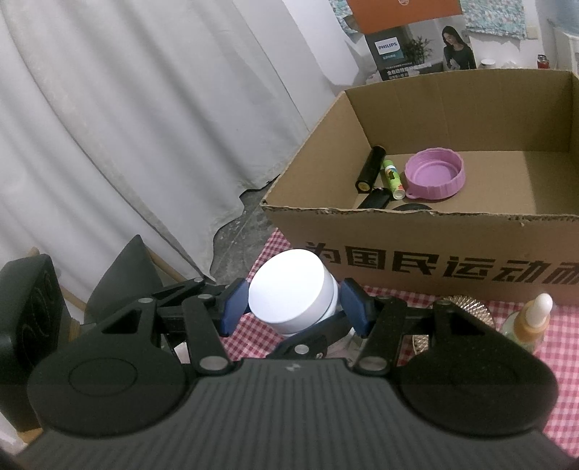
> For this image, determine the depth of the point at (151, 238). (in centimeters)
100.0
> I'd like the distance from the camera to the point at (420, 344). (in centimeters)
14.7
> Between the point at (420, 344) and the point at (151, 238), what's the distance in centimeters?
107.7
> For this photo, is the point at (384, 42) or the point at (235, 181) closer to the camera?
point at (384, 42)
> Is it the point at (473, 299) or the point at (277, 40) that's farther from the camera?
point at (277, 40)
